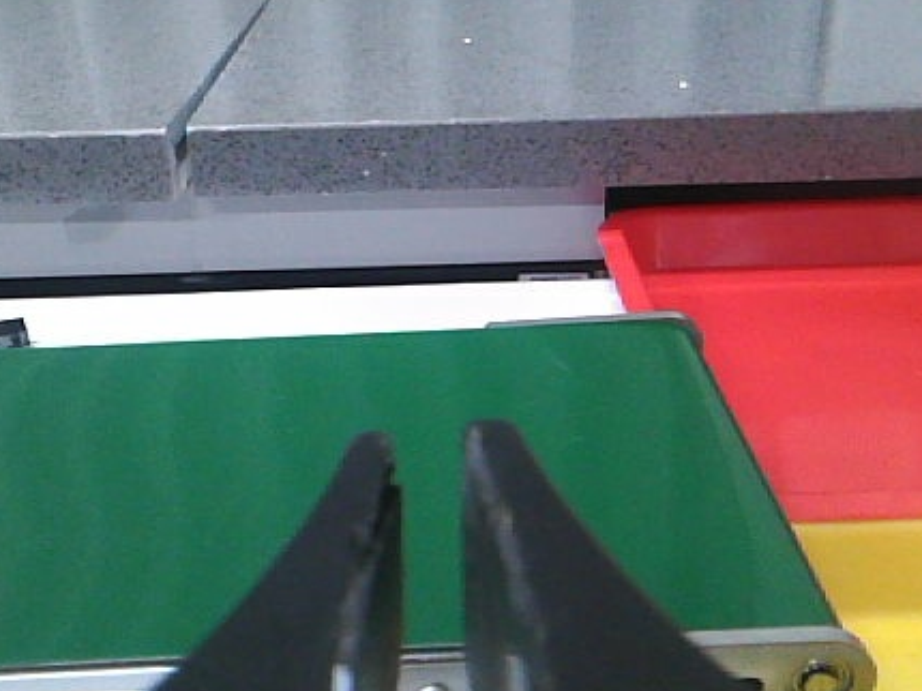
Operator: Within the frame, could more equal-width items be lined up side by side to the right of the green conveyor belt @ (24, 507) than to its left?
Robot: yes
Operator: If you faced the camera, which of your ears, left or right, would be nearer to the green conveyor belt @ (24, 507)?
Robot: right
